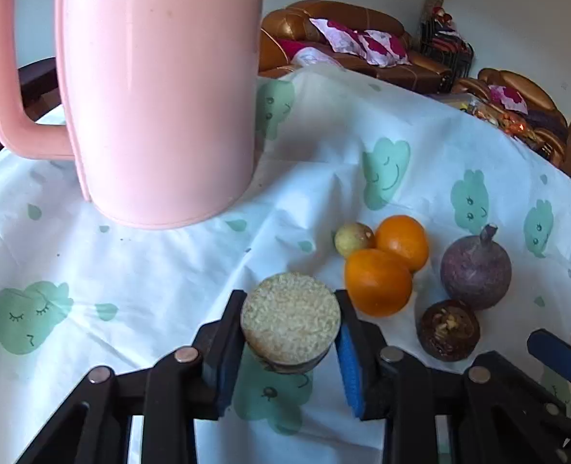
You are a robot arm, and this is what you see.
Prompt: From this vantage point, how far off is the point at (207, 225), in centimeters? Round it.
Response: 19cm

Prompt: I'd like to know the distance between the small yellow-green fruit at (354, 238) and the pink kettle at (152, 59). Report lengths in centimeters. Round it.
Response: 15cm

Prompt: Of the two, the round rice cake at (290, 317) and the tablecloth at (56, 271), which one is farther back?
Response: The tablecloth

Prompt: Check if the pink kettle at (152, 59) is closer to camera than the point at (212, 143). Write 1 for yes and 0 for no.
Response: 1

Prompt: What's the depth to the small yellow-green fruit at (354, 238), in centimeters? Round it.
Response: 17cm

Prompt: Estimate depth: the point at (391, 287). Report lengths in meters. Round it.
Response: 0.14m

